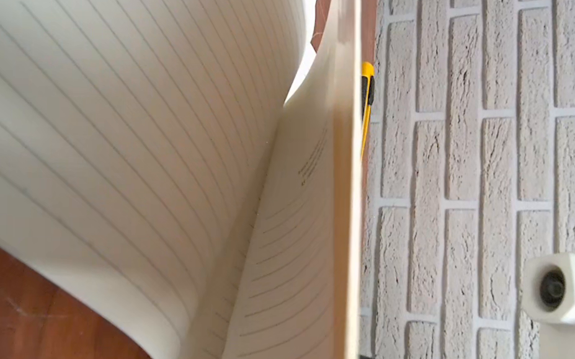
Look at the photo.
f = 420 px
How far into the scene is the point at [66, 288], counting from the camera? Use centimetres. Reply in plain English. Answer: In this image, the depth of the point at [66, 288] is roughly 13 centimeters.
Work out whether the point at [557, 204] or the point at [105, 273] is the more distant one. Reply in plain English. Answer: Of the point at [557, 204] and the point at [105, 273], the one sitting further away is the point at [557, 204].
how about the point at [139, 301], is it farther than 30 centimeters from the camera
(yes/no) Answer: no
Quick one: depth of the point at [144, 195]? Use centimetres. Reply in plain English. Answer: In this image, the depth of the point at [144, 195] is roughly 16 centimeters.
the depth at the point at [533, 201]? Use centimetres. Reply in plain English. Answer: The photo places the point at [533, 201] at a depth of 51 centimeters.
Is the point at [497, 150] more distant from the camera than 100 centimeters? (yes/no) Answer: no
